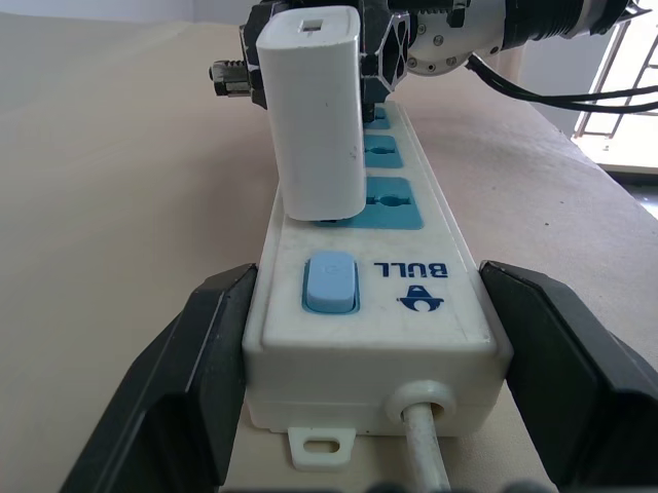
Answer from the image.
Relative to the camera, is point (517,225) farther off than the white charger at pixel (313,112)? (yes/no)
yes

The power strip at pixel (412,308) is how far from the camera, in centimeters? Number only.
8.8

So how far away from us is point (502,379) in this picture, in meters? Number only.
0.084

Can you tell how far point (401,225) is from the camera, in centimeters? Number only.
11.8

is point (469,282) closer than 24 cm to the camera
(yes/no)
yes

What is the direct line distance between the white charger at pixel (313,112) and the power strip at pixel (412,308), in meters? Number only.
0.051

